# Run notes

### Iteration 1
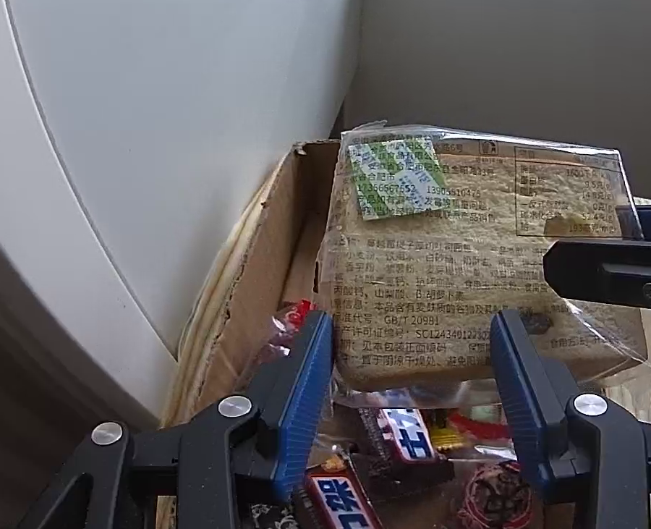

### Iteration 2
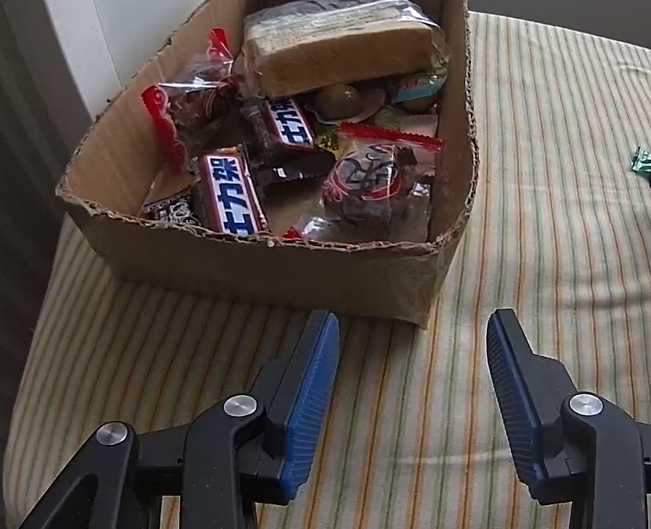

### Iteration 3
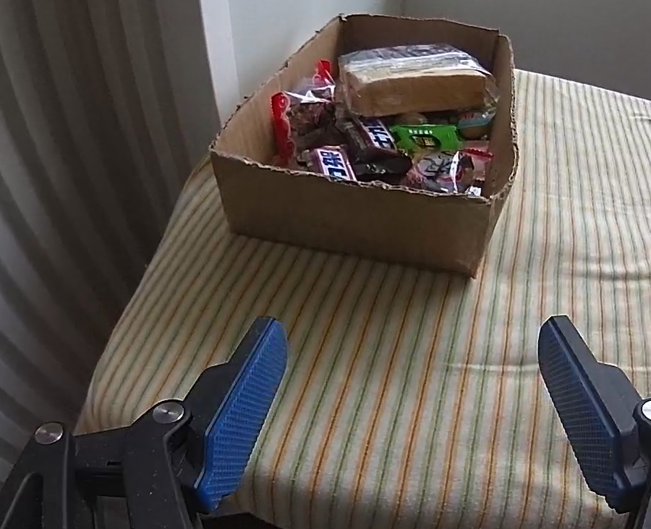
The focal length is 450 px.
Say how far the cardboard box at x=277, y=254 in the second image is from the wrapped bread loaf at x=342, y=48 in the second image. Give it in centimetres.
14.6 cm.
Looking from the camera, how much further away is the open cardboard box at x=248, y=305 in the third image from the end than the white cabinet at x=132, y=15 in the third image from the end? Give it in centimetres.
7.5 cm.
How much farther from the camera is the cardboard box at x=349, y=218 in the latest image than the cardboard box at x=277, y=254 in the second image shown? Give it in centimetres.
8.8 cm.
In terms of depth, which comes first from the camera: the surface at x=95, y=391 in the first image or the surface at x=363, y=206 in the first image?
The surface at x=363, y=206 in the first image.
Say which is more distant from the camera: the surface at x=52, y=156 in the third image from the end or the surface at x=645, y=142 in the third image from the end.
The surface at x=645, y=142 in the third image from the end.
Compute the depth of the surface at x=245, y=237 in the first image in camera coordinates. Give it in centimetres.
30.2 cm.
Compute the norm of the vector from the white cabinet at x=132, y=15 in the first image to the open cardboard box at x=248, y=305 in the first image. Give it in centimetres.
14.2 cm.
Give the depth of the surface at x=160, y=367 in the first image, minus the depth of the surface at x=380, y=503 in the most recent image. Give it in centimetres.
3.8 cm.
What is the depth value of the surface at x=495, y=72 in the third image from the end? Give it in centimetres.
65.2 cm.
